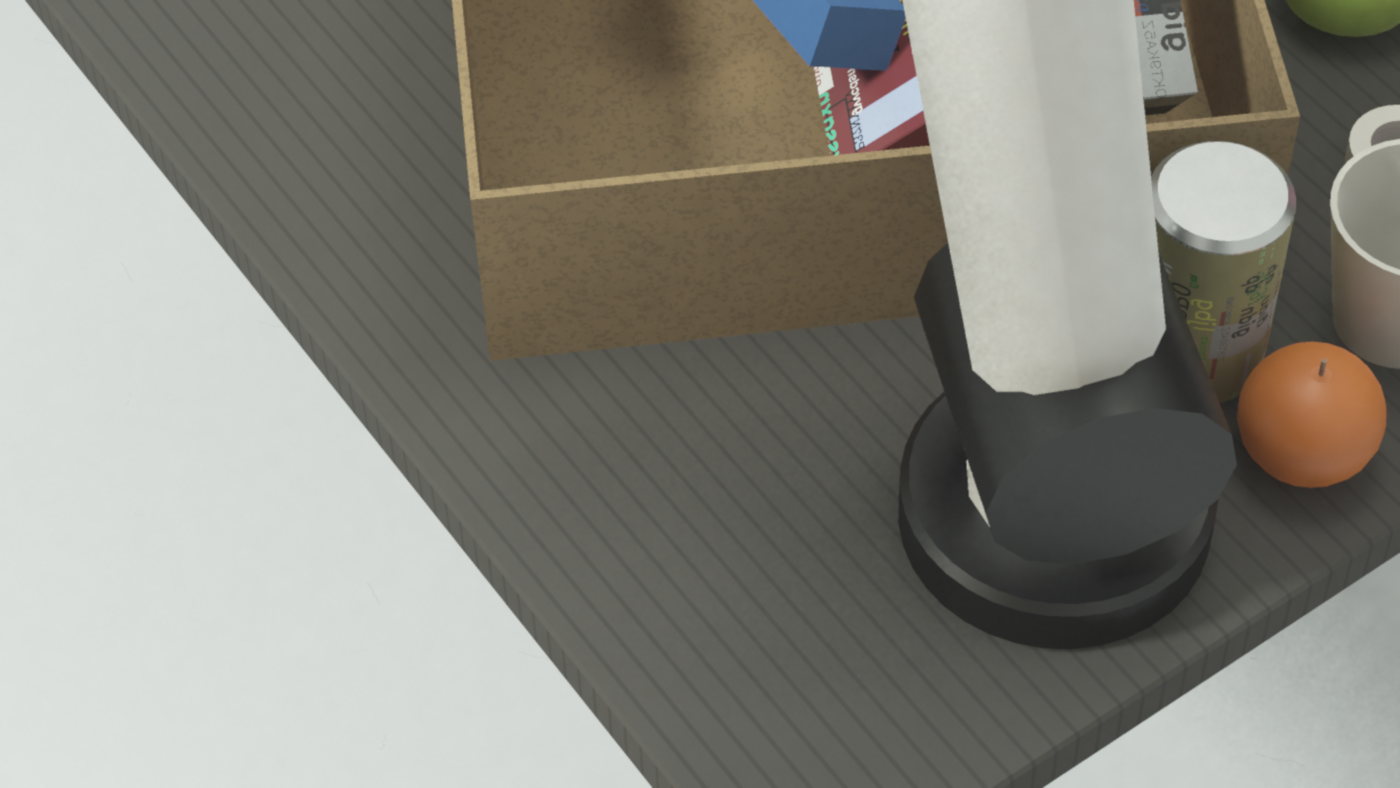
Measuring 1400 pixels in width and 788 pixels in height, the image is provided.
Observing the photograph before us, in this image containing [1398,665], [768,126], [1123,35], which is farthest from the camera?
[1398,665]

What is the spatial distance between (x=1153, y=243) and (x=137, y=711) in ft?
3.973

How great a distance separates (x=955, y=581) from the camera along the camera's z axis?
1374 mm

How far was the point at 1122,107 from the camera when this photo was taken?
1.152m

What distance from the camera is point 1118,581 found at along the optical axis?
1367mm

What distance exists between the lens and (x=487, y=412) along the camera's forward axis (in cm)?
147.2

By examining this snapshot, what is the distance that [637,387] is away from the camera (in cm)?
147.9

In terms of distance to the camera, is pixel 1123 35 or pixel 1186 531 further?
pixel 1186 531

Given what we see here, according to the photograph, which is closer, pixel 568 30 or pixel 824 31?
pixel 824 31

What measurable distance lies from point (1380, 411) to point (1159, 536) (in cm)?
13.6

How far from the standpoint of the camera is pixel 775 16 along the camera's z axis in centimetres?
147.0

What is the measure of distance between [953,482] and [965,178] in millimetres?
256

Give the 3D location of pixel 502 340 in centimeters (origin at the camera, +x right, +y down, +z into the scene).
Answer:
(-9.4, -2.6, 147.9)

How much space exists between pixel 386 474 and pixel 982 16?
1.354 m

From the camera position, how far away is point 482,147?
156.8cm

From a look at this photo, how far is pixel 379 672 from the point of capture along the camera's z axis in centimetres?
227.6

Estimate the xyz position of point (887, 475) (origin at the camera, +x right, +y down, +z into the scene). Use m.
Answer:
(0.088, 0.038, 1.446)
